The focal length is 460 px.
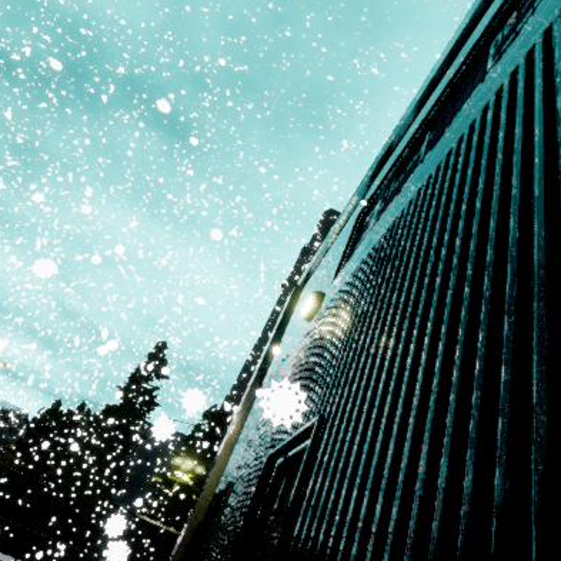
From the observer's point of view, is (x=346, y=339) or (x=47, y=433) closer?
(x=346, y=339)

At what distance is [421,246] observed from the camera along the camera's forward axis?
3.11 metres

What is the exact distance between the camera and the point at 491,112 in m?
2.90

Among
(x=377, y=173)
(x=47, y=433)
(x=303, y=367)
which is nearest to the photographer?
(x=303, y=367)

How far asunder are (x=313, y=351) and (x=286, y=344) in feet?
10.4

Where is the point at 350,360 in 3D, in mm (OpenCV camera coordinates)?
(568, 602, 3612)

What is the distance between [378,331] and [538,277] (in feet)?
5.59

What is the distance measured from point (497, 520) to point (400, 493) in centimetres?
66

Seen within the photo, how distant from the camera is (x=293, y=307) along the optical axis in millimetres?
10310

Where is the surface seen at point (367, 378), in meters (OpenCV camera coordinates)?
(0.58, 0.62, 2.98)

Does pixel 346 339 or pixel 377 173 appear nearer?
pixel 346 339

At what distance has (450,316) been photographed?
84.8 inches

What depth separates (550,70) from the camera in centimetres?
222

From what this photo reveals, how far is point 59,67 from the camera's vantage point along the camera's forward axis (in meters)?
7.18

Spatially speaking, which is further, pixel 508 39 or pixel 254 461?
pixel 254 461

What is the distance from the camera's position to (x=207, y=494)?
27.2 ft

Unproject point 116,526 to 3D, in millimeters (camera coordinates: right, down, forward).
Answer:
(-1409, 2145, 4624)

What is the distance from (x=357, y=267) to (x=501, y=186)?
2983 mm

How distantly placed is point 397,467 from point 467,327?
0.67m

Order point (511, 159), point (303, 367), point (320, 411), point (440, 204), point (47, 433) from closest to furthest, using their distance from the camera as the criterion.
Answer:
point (511, 159) → point (440, 204) → point (320, 411) → point (303, 367) → point (47, 433)

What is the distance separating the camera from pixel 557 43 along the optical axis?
2.28 meters

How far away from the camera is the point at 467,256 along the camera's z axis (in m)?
2.25

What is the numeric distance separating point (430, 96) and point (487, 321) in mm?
4953
